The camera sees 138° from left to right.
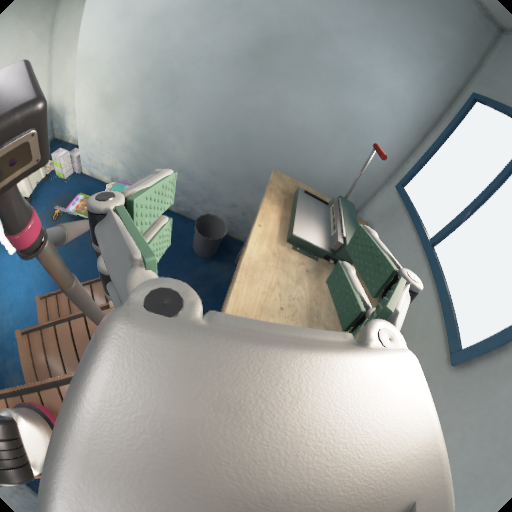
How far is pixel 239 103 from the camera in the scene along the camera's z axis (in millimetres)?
994

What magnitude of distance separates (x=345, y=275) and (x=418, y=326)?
0.775m

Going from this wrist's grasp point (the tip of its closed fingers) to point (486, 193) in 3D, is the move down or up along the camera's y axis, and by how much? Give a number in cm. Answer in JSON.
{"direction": "up", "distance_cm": 20.8}

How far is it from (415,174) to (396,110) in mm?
374

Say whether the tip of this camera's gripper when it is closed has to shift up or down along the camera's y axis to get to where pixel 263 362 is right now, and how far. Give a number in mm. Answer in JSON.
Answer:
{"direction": "down", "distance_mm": 32}

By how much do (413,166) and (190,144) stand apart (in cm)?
138.7

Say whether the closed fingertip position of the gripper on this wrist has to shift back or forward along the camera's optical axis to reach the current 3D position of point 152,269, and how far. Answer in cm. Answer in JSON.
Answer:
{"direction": "back", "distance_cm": 7.7}

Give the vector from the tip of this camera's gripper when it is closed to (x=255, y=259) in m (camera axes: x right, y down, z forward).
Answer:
(-0.005, 0.026, 0.589)

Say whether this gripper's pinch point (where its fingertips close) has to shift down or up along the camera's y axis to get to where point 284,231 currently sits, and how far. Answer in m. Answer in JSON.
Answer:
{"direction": "up", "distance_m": 0.085}

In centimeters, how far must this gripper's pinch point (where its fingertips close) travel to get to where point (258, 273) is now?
56.7

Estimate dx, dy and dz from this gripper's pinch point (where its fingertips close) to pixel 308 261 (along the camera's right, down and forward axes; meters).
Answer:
(0.201, 0.036, 0.681)

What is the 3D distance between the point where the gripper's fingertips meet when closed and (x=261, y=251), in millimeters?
619

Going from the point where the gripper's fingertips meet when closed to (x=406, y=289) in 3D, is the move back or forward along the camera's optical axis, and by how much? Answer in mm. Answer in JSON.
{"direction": "back", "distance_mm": 55}

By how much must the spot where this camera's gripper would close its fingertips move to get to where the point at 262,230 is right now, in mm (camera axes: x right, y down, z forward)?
(21, -83, 679)

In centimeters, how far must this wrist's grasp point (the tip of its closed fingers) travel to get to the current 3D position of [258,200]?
143.4

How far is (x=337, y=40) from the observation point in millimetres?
597

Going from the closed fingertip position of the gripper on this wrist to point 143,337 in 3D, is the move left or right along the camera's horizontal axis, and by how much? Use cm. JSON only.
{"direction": "left", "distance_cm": 2.2}

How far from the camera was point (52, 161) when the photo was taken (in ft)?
4.643

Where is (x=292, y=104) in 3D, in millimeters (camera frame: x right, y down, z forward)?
(199, -828, 943)

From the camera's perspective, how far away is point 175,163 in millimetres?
1391
